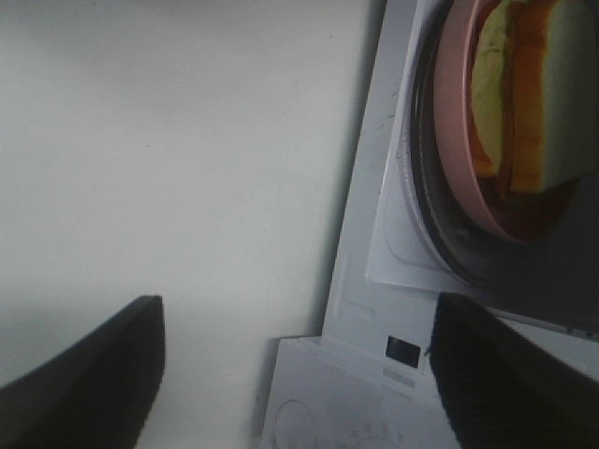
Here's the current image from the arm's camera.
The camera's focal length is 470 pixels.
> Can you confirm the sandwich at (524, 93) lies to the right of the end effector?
yes
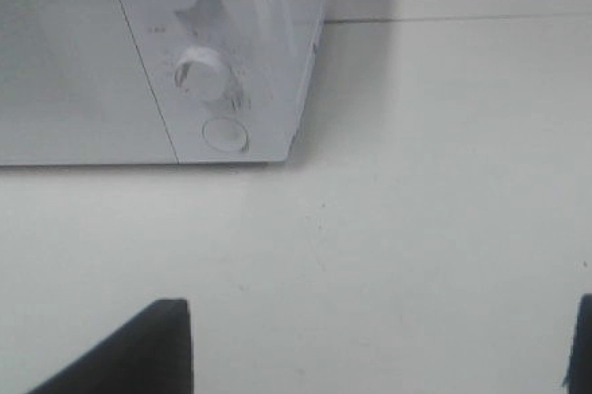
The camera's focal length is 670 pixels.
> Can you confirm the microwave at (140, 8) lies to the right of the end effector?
no
